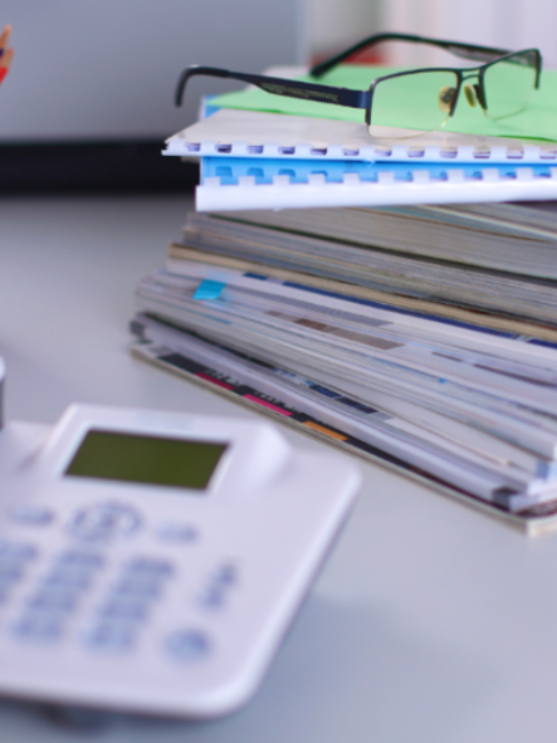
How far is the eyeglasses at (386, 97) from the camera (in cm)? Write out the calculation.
Endpoints: (177, 83), (539, 83)
True size ≈ 21.8 cm
Apparent size = 539 − 177 = 362 px
Focal length ≈ 1010 px
Depth = focal length × true size / apparent size = 1010 × 21.8 / 362 = 60.8 cm
